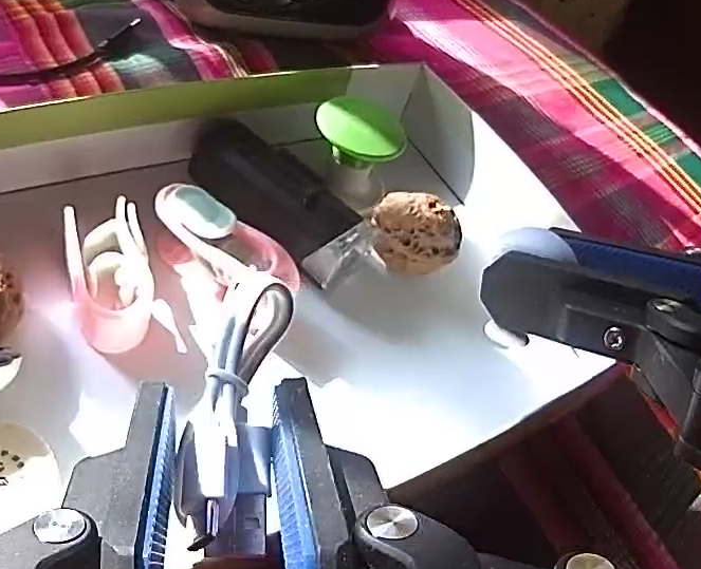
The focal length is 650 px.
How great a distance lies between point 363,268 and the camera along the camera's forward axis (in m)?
0.23

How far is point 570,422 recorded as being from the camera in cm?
21.4

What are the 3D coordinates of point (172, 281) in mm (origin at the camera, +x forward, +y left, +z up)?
(197, 55, 1)

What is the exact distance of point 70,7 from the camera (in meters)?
0.28

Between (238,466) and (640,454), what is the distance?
6.54 inches

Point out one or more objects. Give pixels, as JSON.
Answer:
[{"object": "coiled grey USB cable", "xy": [233, 375]}]

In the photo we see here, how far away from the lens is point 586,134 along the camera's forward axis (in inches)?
13.45

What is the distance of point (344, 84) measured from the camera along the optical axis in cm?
24.4

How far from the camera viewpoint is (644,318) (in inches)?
5.21

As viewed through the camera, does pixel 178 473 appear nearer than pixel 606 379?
Yes

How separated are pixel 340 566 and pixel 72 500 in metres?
0.04

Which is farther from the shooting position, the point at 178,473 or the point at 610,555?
the point at 610,555

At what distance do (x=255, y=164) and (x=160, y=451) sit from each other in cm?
13.2

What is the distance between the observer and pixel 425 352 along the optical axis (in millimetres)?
212

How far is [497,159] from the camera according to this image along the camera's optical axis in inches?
9.53

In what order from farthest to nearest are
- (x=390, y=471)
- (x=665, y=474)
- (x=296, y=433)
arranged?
1. (x=665, y=474)
2. (x=390, y=471)
3. (x=296, y=433)

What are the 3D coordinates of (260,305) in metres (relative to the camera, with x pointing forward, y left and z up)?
(0.143, 0.020, -0.005)

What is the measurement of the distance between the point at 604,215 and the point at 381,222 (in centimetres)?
13.8
